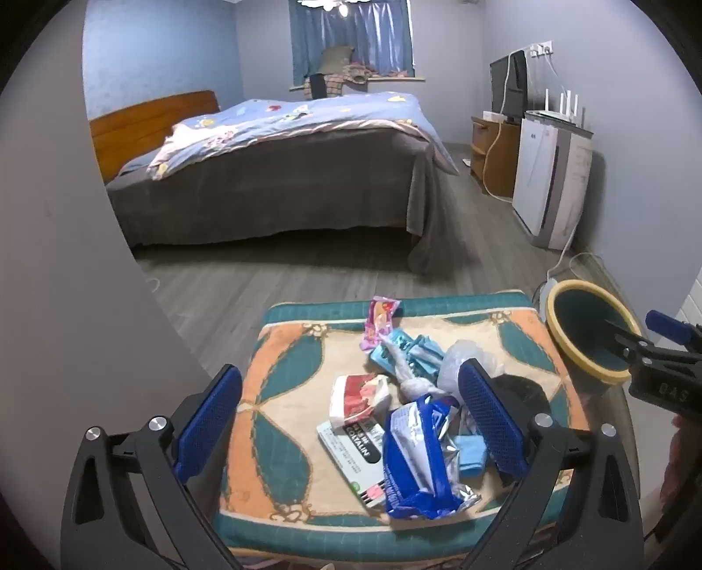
Input: Check whether the pink wrapper located at (378, 323) measures more than 1 in from side to side. Return a boolean.
Output: true
Input: Depth-wise, which is further back, the red-and-white packet located at (359, 397) or the pink wrapper located at (378, 323)?
Output: the pink wrapper
